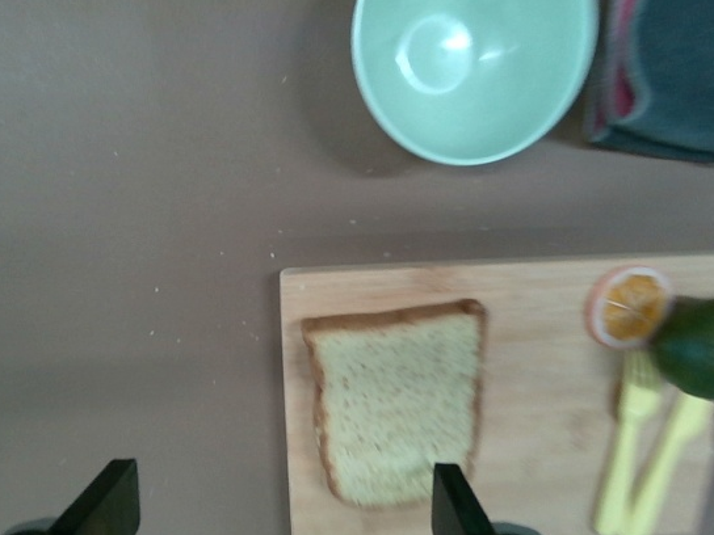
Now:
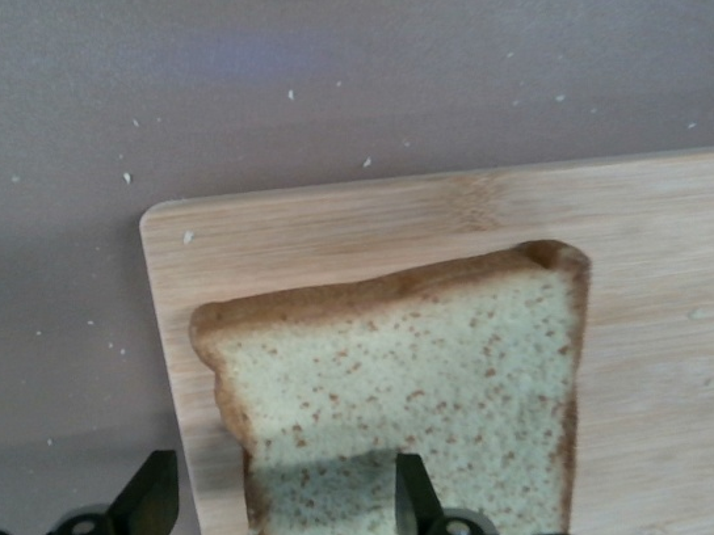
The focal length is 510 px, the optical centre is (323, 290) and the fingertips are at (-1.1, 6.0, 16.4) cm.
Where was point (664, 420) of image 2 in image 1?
[536, 396]
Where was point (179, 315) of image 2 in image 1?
[292, 322]
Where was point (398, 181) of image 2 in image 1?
[401, 265]
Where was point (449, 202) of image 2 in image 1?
[424, 278]
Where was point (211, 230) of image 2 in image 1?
[313, 284]
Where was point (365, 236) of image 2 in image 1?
[383, 291]
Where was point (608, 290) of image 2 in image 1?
[501, 325]
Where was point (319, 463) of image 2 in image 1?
[353, 398]
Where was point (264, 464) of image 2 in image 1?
[328, 396]
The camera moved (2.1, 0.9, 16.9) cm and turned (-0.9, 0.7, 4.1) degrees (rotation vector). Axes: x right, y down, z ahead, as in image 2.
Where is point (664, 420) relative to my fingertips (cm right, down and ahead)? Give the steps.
Same point in image 1: (536, 396)
Lens distortion: small
With the camera's turn undone = (536, 396) rotated by (0.9, -0.7, -4.1) degrees = (535, 372)
Shift in x = 535 - 664 = -129 px
Pixels from centre = 535 - 323 = 212 px
Depth = (focal length * move right - pixels from centre * move ahead) / shift = (510 * 2.1 - 212 * 16.9) / (-129) = (1071 - 3582.8) / (-129) = -2511.8 / (-129) = 19.5 cm
Right of the camera: about 13.2 cm
Down from the camera: about 5.0 cm
Offset = (right, down, depth) - fingertips = (13.2, 5.0, 19.5) - (-1.1, 6.0, 16.4) = (14.3, -1.0, 3.1) cm
Between the fingers? no
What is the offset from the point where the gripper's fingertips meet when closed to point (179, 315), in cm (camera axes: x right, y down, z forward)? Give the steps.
Same point in image 1: (292, 322)
Lens distortion: small
With the camera's turn undone = (292, 322) rotated by (0.9, -0.7, -4.1) degrees = (288, 316)
Shift in x = 288 - 179 = 109 px
Pixels from centre = 288 - 323 = -35 px
Depth = (focal length * move right - pixels from centre * move ahead) / shift = (510 * 2.1 - (-35) * 16.9) / 109 = (1071 - (-591.5)) / 109 = 1662.5 / 109 = 15.3 cm
Right of the camera = (x - centre x) * depth / focal length = (179 - 323) * 15.3 / 510 = -4.3 cm
Down from the camera = (y - centre y) * depth / focal length = (315 - 290) * 15.3 / 510 = 0.8 cm
Offset = (right, down, depth) - fingertips = (-4.3, 0.8, 15.3) - (-1.1, 6.0, 16.4) = (-3.2, -5.2, -1.1) cm
Between the fingers? no
